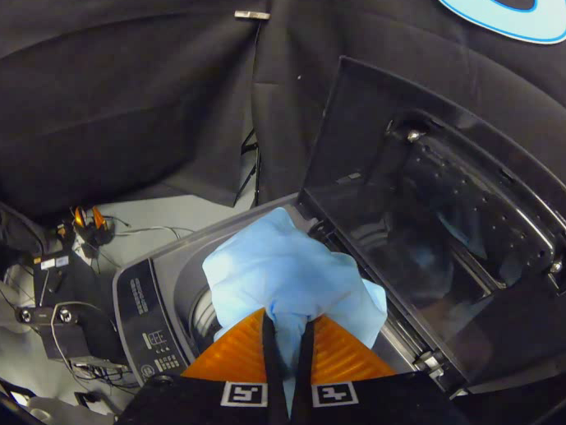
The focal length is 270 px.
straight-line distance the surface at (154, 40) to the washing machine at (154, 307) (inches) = 31
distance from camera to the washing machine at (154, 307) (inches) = 11
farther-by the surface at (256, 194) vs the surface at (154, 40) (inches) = 24
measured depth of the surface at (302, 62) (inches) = 27
